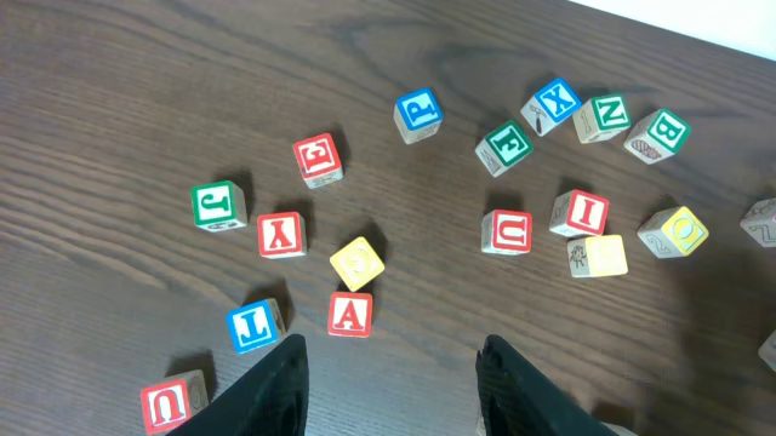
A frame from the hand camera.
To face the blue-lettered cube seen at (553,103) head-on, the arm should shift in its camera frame up.
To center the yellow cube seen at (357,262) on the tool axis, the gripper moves 2.4 cm to the left and 8.3 cm down.
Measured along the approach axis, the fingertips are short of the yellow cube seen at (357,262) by 17.3 cm.
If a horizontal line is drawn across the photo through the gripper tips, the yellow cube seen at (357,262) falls above it.
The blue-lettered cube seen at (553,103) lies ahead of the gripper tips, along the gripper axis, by 25.5 cm.
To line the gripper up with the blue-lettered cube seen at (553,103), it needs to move 13.1 cm to the right.
